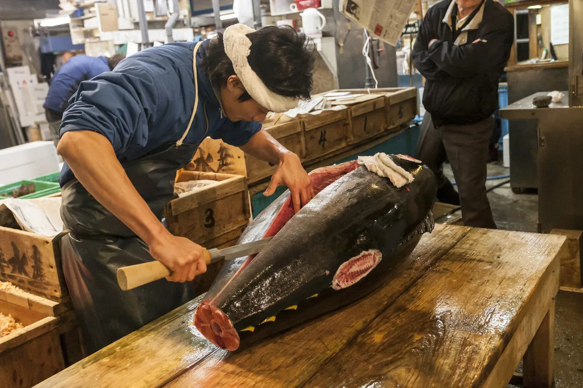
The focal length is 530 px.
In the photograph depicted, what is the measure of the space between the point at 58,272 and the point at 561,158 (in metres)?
3.33

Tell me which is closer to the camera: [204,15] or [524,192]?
[524,192]

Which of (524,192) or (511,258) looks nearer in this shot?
(511,258)

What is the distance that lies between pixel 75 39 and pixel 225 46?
7412 mm

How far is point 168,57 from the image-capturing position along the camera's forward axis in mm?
1940

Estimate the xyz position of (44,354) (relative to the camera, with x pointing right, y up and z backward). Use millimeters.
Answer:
(-1037, -674, -2242)

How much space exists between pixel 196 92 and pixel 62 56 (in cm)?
901

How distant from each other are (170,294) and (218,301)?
0.69 metres

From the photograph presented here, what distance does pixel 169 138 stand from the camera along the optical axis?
2.00 metres

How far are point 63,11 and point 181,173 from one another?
254 inches

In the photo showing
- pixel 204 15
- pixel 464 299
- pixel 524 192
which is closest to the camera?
pixel 464 299

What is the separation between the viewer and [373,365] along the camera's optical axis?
1.46m

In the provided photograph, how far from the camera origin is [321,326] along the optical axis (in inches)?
67.0

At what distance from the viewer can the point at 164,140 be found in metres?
2.00

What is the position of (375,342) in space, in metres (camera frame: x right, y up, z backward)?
(0.25, -0.44, -1.57)

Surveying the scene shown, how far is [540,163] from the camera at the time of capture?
3887mm

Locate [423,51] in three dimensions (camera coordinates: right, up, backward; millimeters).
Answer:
(974, 1055, -3953)

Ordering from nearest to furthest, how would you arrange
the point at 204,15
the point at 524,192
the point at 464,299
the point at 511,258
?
the point at 464,299 < the point at 511,258 < the point at 524,192 < the point at 204,15

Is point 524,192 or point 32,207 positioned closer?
point 32,207

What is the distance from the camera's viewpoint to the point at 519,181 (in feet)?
19.8

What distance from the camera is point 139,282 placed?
140cm

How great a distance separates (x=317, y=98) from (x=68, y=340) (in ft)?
8.98

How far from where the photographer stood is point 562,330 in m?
3.18
